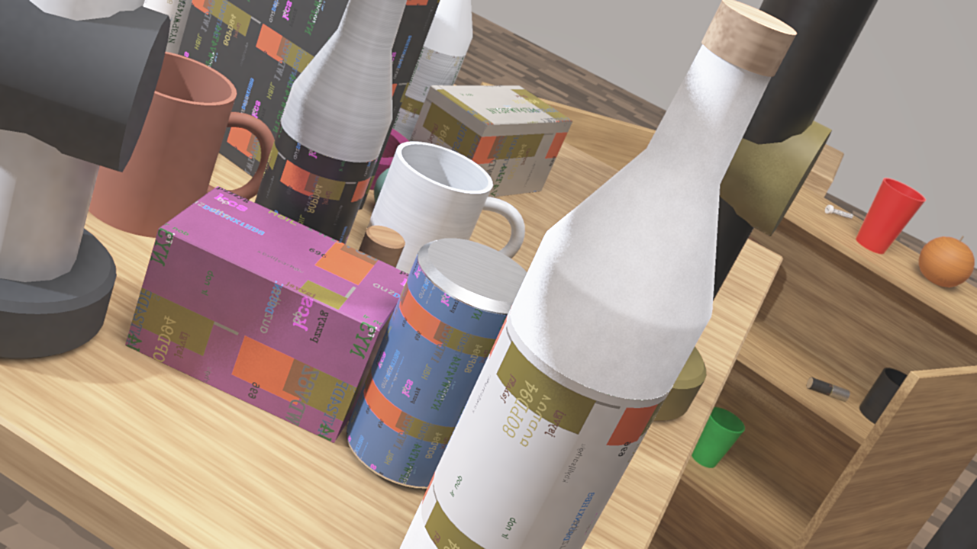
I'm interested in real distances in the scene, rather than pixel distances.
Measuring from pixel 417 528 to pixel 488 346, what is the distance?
0.10 meters

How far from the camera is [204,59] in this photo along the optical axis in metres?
0.84

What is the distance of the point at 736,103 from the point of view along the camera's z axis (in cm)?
41.2

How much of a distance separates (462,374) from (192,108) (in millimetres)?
251

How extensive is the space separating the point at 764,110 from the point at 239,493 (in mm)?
367

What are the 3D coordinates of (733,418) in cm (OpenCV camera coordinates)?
(45.0, 26.4, 204.4)

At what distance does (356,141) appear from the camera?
0.63 meters

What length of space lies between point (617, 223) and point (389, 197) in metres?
0.36

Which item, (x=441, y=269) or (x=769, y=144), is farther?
(x=769, y=144)

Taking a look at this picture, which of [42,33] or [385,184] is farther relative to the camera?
[385,184]

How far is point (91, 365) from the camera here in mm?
578

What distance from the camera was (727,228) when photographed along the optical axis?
700mm

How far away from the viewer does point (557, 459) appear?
45.8 cm

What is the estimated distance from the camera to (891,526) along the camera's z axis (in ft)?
5.48

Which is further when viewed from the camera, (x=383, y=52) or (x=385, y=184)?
(x=385, y=184)

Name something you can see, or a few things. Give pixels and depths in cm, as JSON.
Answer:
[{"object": "mug", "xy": [176, 150], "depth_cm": 68.1}]

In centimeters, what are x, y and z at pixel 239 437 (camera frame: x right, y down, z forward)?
(-12.8, 8.4, 57.3)

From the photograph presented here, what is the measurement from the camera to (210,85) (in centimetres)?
72.8
